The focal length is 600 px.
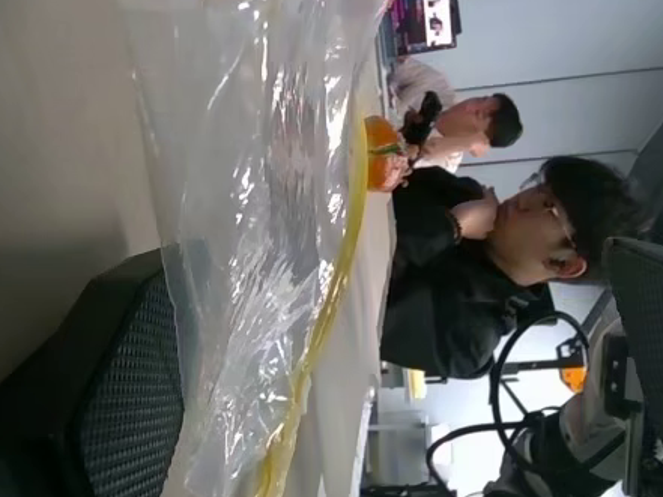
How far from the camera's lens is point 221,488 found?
11.5cm

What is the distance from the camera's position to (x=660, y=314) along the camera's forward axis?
83 millimetres

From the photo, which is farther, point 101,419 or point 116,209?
point 116,209

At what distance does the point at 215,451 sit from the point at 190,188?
0.051m

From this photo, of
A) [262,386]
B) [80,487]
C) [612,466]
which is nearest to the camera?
[80,487]

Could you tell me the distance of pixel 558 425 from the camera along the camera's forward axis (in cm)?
39.3

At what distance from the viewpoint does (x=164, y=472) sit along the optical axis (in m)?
0.081

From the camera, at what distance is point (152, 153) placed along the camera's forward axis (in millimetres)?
90

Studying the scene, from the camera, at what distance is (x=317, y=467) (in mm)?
248

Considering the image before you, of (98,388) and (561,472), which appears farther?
(561,472)

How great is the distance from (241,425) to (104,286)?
5.3 cm

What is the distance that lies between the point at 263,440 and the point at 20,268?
7.2 cm

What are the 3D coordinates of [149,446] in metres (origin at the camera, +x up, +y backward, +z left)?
(-0.025, -0.077, 0.023)

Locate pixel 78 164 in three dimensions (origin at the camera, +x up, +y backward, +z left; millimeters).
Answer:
(12, -84, 36)

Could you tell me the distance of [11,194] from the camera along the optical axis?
75 mm

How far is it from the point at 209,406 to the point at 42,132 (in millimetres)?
56

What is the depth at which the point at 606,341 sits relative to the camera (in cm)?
29.3

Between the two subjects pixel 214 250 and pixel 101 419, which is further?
pixel 214 250

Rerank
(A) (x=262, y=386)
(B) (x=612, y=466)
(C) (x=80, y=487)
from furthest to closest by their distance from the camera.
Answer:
1. (B) (x=612, y=466)
2. (A) (x=262, y=386)
3. (C) (x=80, y=487)

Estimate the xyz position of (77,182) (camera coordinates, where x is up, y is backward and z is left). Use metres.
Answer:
(0.009, -0.083, 0.035)

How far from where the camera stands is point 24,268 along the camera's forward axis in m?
0.075

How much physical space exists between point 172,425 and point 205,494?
0.115 feet

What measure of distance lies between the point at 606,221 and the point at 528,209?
12.2cm
